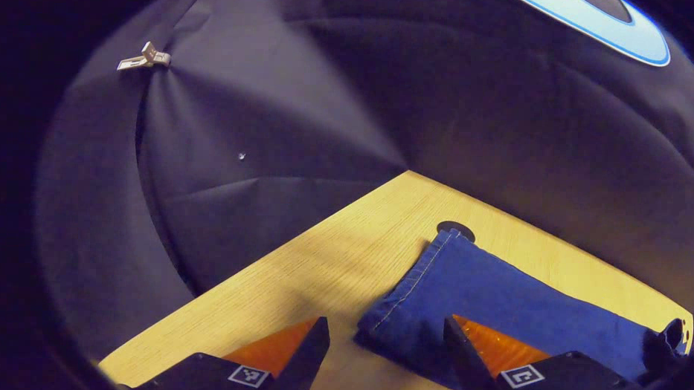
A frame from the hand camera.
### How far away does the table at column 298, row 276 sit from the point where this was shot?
The table at column 298, row 276 appears at a camera distance of 7.5 inches.

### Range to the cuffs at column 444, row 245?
The cuffs at column 444, row 245 sit 9.2 inches from the camera.

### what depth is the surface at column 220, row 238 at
The distance from the camera to the surface at column 220, row 238 comes out to 16.9 inches.

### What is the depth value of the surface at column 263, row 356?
In this image, the depth of the surface at column 263, row 356 is roughly 3.4 inches.

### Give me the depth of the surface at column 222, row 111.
The surface at column 222, row 111 has a depth from the camera of 14.2 inches.

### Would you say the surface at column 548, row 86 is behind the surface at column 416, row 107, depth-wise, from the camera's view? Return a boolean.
false

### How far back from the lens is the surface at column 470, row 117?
In this image, the depth of the surface at column 470, row 117 is roughly 11.3 inches.

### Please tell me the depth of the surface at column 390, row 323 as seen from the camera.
The range from the camera to the surface at column 390, row 323 is 5.9 inches.

